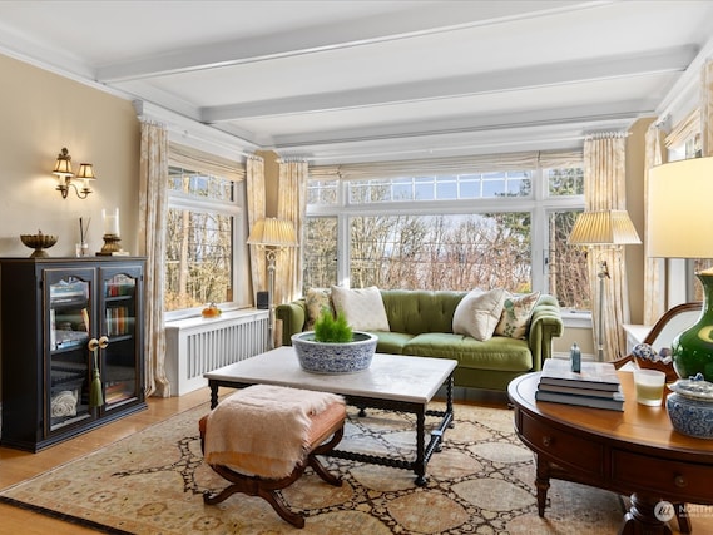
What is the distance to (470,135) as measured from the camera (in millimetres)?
4963

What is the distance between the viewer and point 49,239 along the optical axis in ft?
10.2

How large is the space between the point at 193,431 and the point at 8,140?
2.19m

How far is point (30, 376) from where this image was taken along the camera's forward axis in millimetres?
2955

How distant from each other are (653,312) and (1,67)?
5138mm

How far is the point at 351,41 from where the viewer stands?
292cm

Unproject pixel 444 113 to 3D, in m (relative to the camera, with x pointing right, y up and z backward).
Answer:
(0.84, 1.47, -4.72)

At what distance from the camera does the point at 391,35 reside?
9.28 ft

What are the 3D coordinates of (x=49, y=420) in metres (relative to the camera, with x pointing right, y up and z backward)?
(-1.87, -0.93, -2.99)

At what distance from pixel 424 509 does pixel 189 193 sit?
3668 millimetres

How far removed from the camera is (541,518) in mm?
2219

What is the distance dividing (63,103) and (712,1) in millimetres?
4059

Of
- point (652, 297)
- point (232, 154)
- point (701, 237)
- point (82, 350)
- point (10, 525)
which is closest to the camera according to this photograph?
point (701, 237)

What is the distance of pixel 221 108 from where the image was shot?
465cm

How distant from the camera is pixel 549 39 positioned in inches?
125

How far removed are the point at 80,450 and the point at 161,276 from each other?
1.55m

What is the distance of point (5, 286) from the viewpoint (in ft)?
9.97

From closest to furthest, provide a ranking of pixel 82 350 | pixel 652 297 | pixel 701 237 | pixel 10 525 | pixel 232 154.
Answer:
pixel 701 237
pixel 10 525
pixel 82 350
pixel 652 297
pixel 232 154

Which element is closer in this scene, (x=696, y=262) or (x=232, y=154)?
(x=696, y=262)

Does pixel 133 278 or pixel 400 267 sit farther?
pixel 400 267

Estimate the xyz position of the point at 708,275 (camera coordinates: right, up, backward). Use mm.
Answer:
(1066, -23, -1506)

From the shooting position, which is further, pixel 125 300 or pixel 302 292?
pixel 302 292

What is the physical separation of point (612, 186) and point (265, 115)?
3211mm
